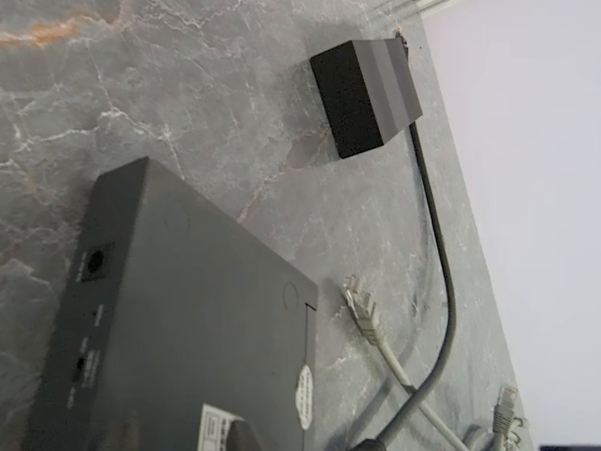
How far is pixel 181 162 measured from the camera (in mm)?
173

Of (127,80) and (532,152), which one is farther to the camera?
(532,152)

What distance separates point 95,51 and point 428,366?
0.336 m

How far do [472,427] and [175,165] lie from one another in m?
0.404

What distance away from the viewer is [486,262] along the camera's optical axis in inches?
29.95

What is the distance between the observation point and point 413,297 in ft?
1.299

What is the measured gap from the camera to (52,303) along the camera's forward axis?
0.113m

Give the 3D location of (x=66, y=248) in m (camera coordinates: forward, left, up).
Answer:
(0.119, 0.066, -0.007)

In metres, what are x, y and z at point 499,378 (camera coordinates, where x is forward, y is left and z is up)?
(0.629, -0.216, -0.162)

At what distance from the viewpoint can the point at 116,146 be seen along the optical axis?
14.3cm

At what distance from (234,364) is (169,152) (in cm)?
7.6

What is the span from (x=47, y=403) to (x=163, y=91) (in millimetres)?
113

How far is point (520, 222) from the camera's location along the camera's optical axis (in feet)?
2.458

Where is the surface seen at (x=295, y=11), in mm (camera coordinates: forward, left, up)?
(304, 5, 132)

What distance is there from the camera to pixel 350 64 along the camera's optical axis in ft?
0.984

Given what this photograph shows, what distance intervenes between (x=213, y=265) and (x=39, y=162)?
59mm

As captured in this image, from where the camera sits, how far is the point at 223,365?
0.438ft

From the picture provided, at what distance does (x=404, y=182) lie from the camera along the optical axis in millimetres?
443

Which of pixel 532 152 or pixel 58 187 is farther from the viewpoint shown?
pixel 532 152

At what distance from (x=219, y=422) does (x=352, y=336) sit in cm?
16.2

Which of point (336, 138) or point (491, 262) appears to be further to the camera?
point (491, 262)

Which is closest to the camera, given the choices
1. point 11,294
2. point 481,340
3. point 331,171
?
point 11,294

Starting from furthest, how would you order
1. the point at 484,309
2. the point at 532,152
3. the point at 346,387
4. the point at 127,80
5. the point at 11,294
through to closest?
the point at 532,152 → the point at 484,309 → the point at 346,387 → the point at 127,80 → the point at 11,294
